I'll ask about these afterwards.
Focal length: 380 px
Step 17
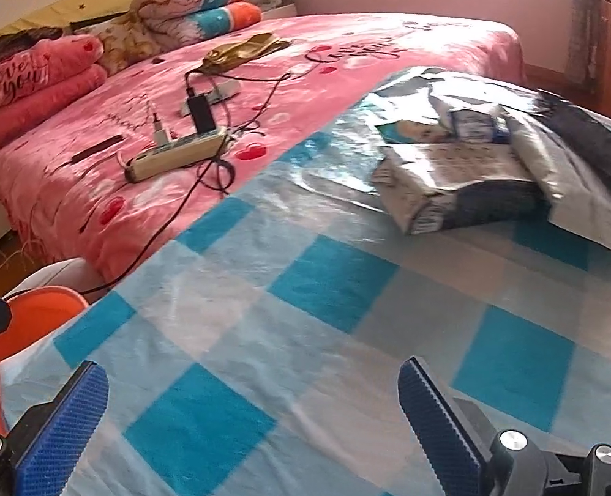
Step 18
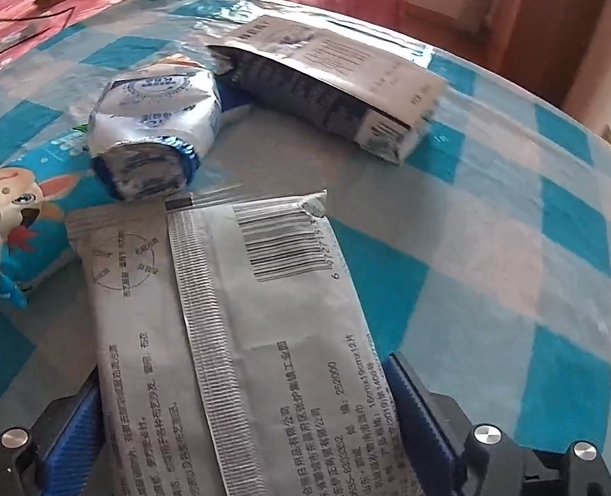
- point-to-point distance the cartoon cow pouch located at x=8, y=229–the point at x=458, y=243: 18.3 cm
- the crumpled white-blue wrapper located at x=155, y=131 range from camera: 12.3 cm
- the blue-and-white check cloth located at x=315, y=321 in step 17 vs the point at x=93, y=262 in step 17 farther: The point at x=93, y=262 in step 17
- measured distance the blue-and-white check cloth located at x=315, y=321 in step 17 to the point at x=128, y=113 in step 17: 103.5 cm
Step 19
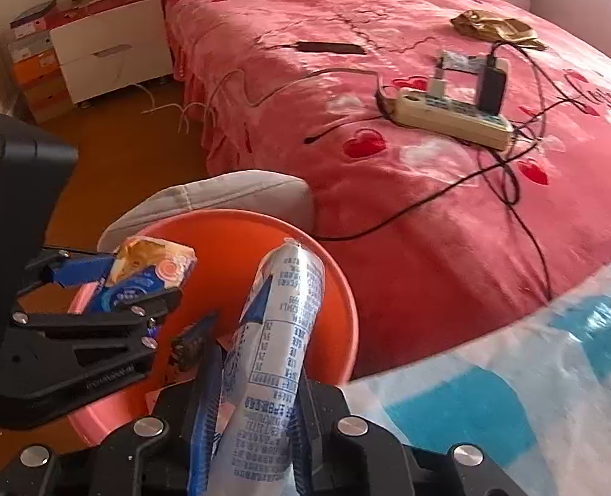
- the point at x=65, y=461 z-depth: 6.1 cm
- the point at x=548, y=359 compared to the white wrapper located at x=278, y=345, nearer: The white wrapper located at x=278, y=345
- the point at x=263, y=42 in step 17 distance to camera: 114.8 cm
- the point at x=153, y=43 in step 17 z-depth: 171.5 cm
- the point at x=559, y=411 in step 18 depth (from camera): 12.0 cm
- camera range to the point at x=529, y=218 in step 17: 22.8 cm
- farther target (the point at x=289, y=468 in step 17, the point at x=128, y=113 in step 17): The point at x=128, y=113 in step 17
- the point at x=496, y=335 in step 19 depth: 18.7 cm
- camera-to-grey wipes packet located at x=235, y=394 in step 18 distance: 9.1 cm
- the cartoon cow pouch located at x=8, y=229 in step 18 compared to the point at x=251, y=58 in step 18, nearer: The cartoon cow pouch located at x=8, y=229 in step 18
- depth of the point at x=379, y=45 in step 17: 99.2 cm
